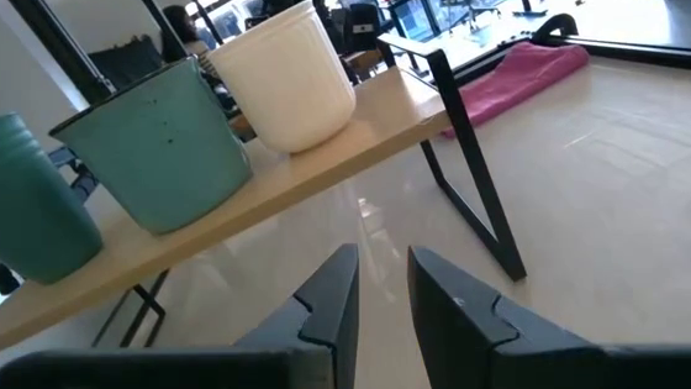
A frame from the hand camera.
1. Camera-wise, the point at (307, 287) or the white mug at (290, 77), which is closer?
The point at (307, 287) is nearer.
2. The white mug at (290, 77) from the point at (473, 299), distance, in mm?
Somewhere around 228 millimeters.
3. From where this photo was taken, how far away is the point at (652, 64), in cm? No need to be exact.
Roughly 48 centimeters.
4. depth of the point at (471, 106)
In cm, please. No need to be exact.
Around 59 centimeters.
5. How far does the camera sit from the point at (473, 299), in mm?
It's about 72 millimeters away.
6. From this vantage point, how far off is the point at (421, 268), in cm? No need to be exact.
The point at (421, 268) sits about 9 centimeters away.
